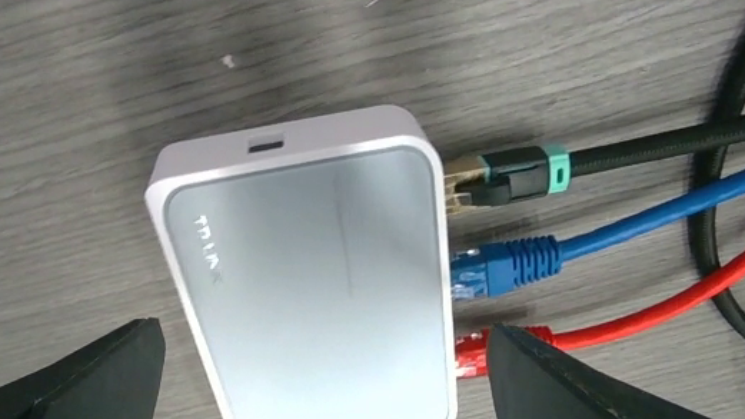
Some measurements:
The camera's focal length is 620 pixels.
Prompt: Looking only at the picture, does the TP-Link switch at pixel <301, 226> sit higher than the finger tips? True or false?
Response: True.

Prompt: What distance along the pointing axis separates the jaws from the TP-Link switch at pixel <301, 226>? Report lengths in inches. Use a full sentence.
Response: The gripper's remaining advance to be level with the TP-Link switch at pixel <301, 226> is 0.8 in.

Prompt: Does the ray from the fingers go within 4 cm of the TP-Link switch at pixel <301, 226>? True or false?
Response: True

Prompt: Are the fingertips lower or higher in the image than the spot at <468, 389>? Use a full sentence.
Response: The fingertips are higher in the image.

